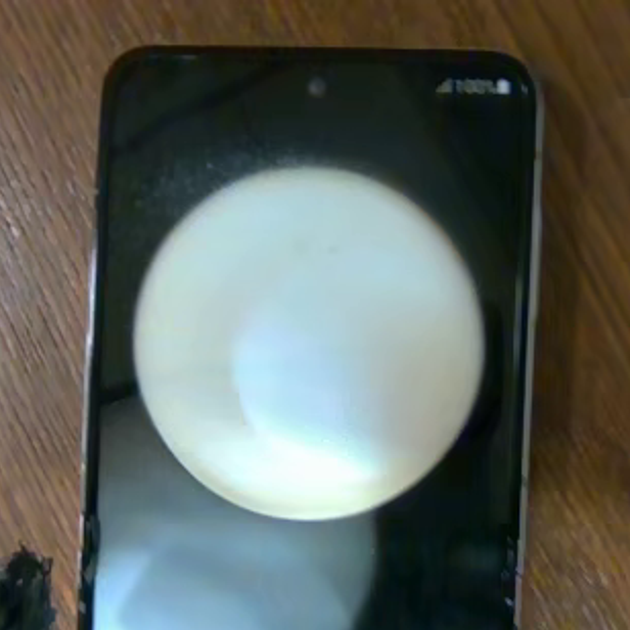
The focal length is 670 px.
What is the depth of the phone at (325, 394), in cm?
11.4
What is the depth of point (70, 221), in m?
0.121
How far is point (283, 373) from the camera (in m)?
0.113
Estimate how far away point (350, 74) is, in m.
0.111
